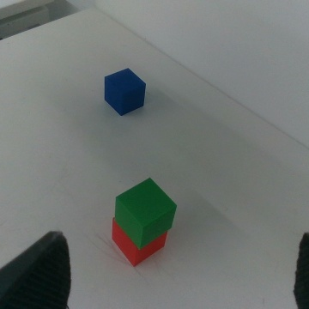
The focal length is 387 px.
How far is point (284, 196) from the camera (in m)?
0.593
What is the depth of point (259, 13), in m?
0.618
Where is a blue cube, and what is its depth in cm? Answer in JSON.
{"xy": [123, 92], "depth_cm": 62.6}
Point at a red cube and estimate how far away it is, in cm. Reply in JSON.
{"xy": [136, 256], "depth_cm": 46.5}
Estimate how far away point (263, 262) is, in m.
0.514
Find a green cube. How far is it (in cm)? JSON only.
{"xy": [145, 210], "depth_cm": 42.3}
